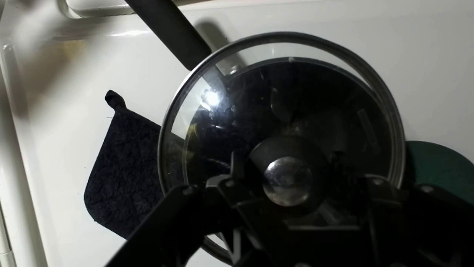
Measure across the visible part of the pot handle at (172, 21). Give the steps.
Actual size ≈ 2.6 cm
Edge pixels: (157, 36), (182, 13)
Size in the image = √((182 - 157)² + (36 - 13)²) = 34 px
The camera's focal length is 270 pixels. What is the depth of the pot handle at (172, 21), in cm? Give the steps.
Distance = focal length · actual size / size in the image = 270 · 2.6 / 34 = 20.6 cm
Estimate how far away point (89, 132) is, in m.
0.35
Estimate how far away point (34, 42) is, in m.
0.34
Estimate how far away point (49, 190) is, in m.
0.38
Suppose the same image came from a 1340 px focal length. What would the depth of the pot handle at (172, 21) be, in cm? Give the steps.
Distance = focal length · actual size / size in the image = 1340 · 2.6 / 34 = 102.5 cm
